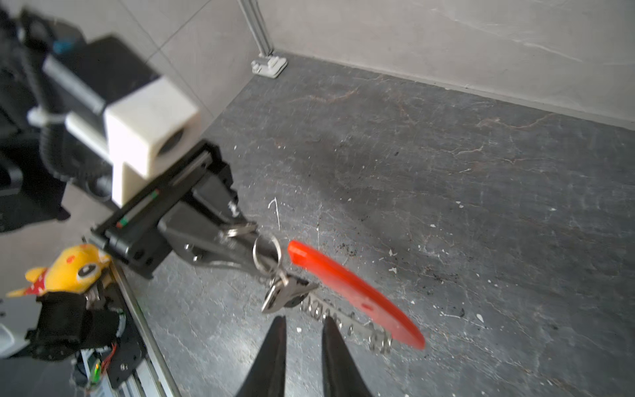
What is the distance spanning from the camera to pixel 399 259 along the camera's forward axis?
1.122 feet

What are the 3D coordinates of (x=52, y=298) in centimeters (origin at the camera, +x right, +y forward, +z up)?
(-41.6, 36.5, -15.3)

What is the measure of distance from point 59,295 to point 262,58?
2.267ft

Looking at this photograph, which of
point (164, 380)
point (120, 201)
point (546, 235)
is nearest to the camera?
point (120, 201)

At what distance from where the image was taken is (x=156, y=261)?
0.151m

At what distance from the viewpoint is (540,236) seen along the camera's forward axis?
11.87 inches

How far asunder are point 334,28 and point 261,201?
0.430m

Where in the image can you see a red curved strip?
(354, 291)

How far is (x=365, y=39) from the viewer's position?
20.02 inches

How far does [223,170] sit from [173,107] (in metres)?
0.101

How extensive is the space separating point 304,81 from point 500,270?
55.8cm

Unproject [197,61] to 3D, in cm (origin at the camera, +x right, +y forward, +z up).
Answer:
(-30.5, 62.7, 36.3)

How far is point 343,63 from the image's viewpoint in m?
0.582

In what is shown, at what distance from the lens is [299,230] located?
0.416 metres

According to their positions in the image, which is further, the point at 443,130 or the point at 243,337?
the point at 443,130

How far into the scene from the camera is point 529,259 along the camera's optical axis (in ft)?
0.967

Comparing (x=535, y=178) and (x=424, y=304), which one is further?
(x=535, y=178)

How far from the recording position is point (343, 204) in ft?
1.346
